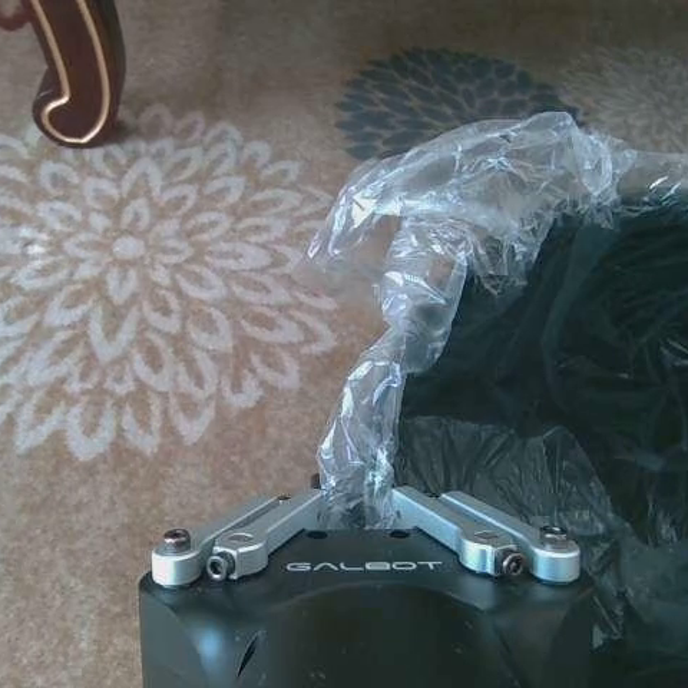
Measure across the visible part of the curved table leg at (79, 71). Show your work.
True size: about 7.6 cm
Edge pixels: (45, 73), (124, 69)
Size in the image = sqrt((124 - 45)^2 + (73 - 69)^2) = 79 px
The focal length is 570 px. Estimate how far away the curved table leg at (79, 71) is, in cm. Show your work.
Distance from the camera = focal length * true size / size in the image = 570 * 7.6 / 79 = 54.8 cm
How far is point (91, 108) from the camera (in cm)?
58.3
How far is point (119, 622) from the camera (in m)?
0.397
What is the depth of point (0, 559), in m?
0.405
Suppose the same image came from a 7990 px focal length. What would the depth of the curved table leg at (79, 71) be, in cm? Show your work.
Distance from the camera = focal length * true size / size in the image = 7990 * 7.6 / 79 = 768.7 cm
